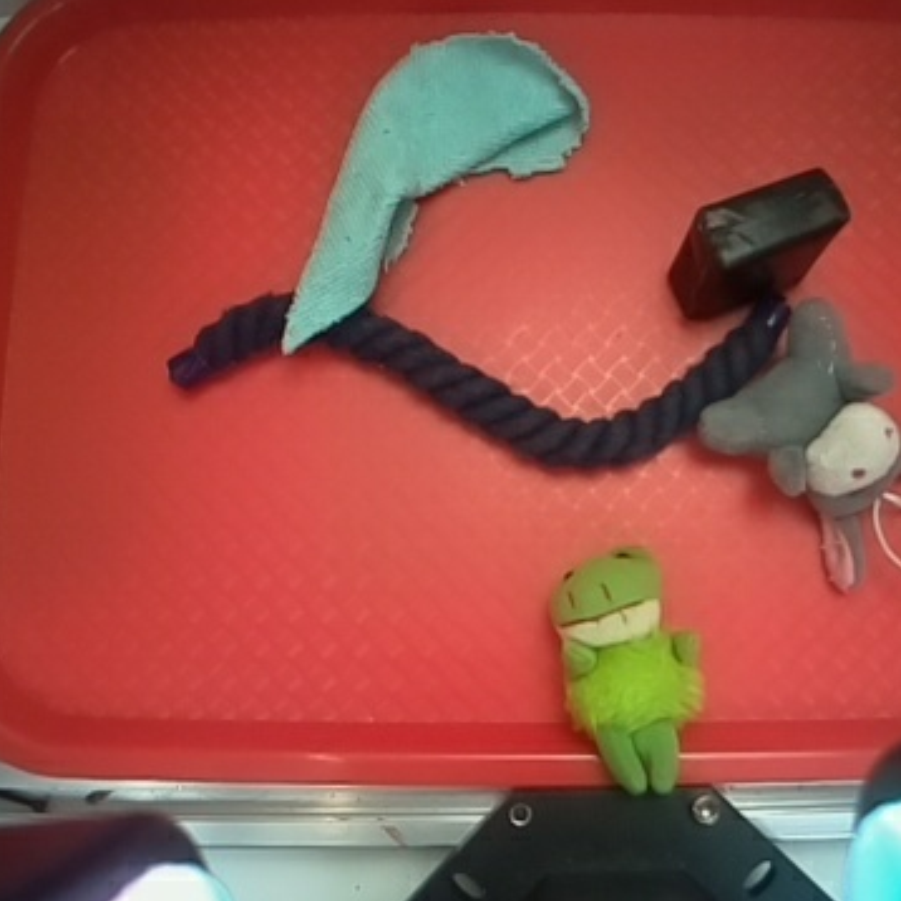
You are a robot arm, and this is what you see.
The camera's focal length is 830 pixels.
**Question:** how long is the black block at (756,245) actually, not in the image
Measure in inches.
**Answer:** 2.4 in

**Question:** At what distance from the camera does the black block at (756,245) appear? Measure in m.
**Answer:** 0.256 m

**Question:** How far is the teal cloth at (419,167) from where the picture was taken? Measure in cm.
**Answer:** 28.8 cm

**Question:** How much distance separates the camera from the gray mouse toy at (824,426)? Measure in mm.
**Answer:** 265 mm

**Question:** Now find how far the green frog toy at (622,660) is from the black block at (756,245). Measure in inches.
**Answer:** 5.3 in

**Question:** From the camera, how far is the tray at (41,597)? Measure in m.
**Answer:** 0.287 m

